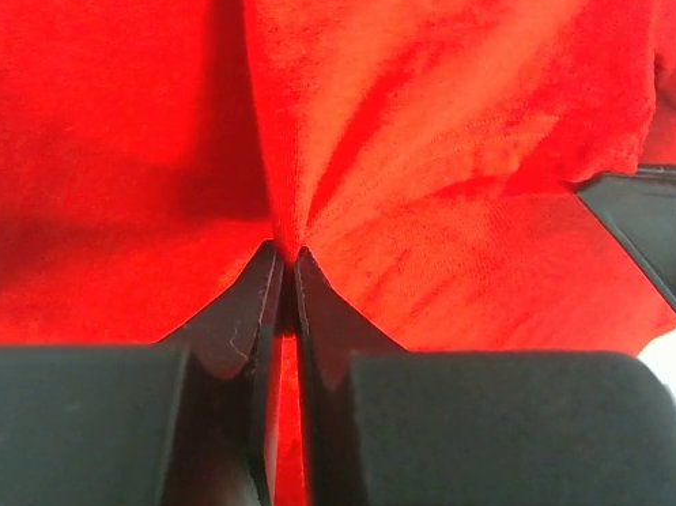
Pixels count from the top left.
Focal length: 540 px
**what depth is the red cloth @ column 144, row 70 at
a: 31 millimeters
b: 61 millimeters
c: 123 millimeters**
c

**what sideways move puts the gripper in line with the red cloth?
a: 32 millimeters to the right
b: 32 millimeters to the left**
b

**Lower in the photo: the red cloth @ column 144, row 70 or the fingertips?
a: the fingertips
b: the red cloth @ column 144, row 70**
a

